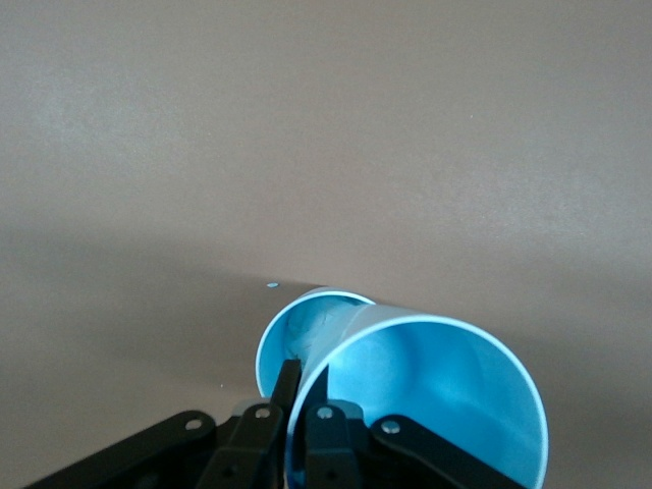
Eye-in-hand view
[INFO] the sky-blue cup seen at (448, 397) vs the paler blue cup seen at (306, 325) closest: sky-blue cup
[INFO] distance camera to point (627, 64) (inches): 10.4
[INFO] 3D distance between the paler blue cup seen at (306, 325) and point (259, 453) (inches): 7.0
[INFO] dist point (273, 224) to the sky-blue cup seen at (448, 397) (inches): 6.0
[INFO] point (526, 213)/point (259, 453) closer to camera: point (259, 453)
